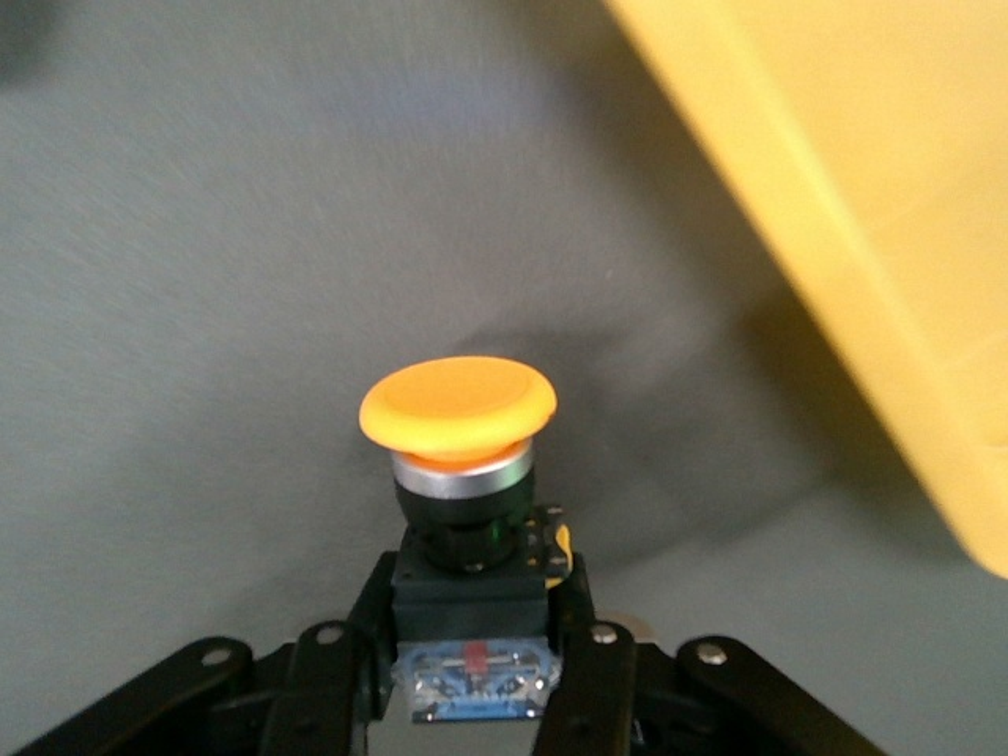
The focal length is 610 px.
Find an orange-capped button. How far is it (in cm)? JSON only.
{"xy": [452, 410], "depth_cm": 11.8}
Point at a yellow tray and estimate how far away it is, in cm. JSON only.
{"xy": [848, 118], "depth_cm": 13.5}
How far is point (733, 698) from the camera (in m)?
0.096
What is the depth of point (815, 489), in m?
0.170
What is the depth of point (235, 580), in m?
0.170
